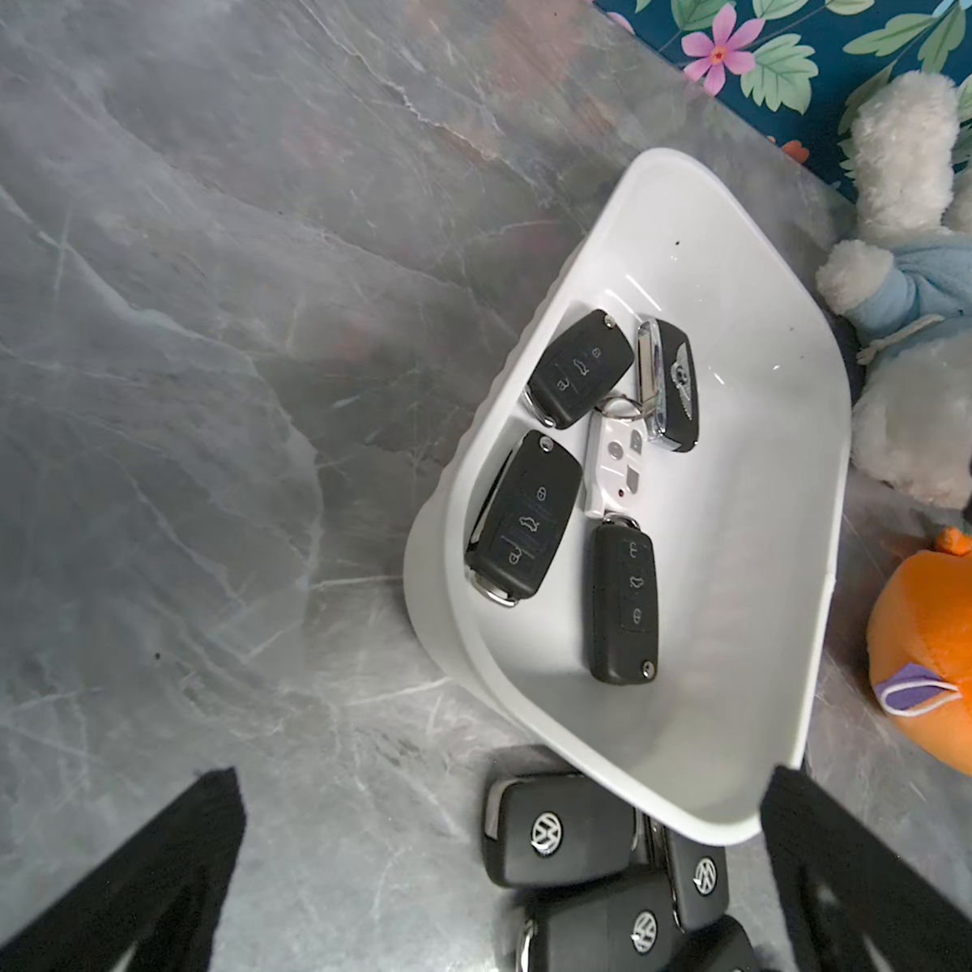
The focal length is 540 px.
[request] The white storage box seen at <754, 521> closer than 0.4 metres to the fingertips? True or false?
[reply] True
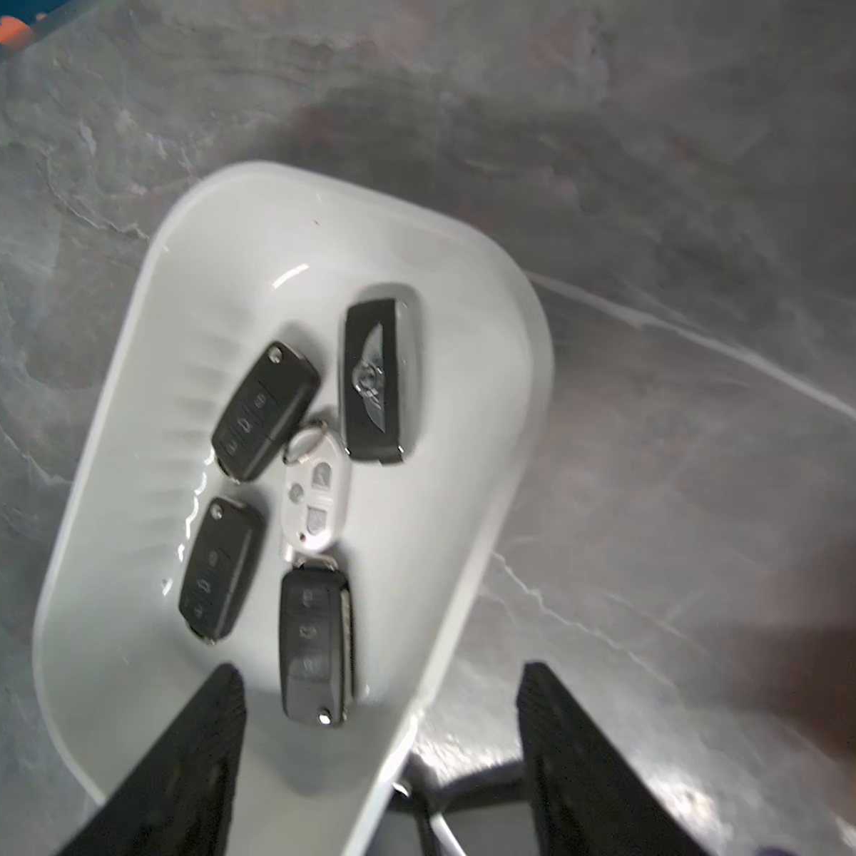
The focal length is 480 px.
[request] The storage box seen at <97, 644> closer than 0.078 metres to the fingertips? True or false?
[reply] False
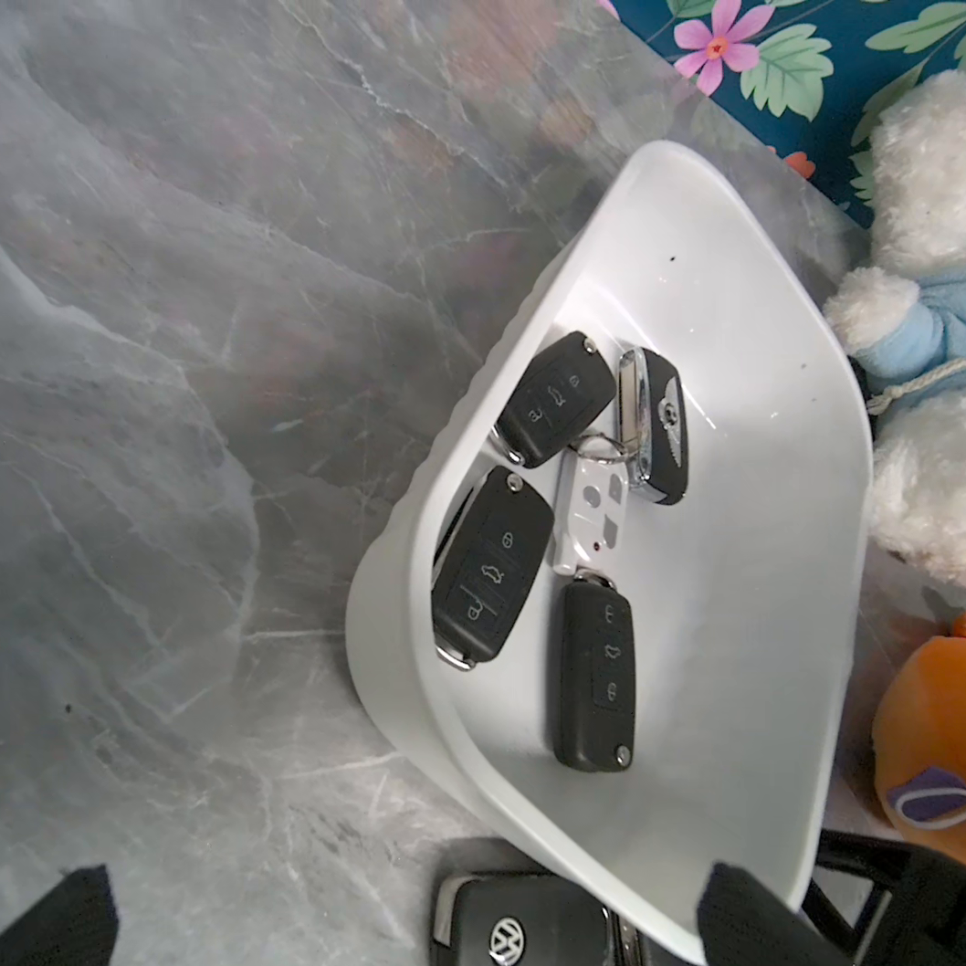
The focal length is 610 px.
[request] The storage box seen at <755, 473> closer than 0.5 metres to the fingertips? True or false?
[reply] True
